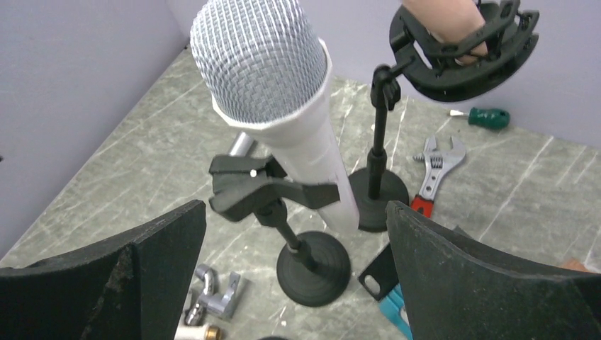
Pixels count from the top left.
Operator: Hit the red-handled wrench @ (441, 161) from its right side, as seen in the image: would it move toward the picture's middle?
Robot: yes
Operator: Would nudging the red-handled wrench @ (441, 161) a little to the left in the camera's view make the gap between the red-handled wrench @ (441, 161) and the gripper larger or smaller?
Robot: smaller
